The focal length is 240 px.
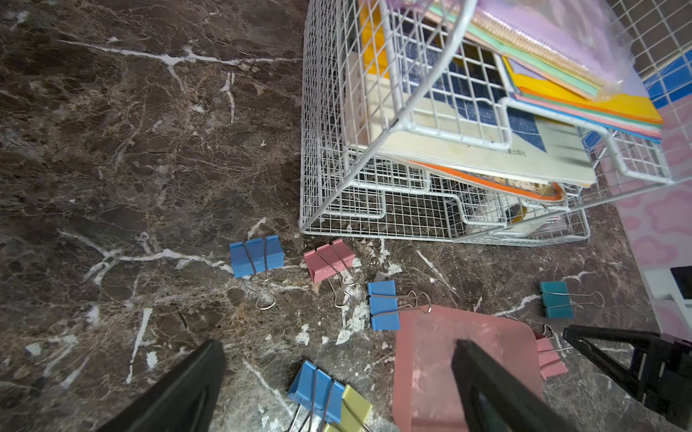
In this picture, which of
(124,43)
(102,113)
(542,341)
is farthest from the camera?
(542,341)

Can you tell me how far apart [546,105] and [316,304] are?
24.5 cm

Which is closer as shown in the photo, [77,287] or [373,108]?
[373,108]

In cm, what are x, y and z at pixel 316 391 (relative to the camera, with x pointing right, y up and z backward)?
(-2.1, -15.9, -23.3)

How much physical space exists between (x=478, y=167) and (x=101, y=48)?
39.7 cm

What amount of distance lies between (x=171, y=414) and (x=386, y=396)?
260 mm

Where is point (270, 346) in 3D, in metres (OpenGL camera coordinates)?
(-0.068, -0.123, -0.244)

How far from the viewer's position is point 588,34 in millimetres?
133

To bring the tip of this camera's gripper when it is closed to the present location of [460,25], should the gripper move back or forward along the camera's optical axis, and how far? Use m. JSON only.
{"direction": "back", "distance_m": 0.028}

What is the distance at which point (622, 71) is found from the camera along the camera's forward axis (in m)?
0.134

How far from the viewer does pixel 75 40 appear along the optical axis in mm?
262

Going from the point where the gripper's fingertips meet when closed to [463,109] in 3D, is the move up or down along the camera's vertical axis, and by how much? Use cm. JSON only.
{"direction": "up", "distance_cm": 9.8}

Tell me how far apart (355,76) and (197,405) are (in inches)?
6.30

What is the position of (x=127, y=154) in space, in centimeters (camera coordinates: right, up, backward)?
(-21.6, 5.9, -24.8)

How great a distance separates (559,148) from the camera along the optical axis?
0.586ft

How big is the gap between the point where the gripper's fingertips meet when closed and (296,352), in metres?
0.180

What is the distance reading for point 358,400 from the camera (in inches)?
9.52

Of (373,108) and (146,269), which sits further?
(146,269)

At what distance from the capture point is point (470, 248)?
0.358 meters

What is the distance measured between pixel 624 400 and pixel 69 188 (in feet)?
2.535

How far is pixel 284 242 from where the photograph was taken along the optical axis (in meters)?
0.276

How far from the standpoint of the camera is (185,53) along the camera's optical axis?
0.978 ft

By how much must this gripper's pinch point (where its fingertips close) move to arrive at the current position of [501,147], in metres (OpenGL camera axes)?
(0.077, 0.081, -0.019)

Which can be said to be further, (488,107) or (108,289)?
(108,289)

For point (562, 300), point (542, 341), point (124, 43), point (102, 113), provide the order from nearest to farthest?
1. point (102, 113)
2. point (124, 43)
3. point (542, 341)
4. point (562, 300)

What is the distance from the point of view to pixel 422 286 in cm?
31.5

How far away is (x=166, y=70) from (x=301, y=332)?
1.059 feet
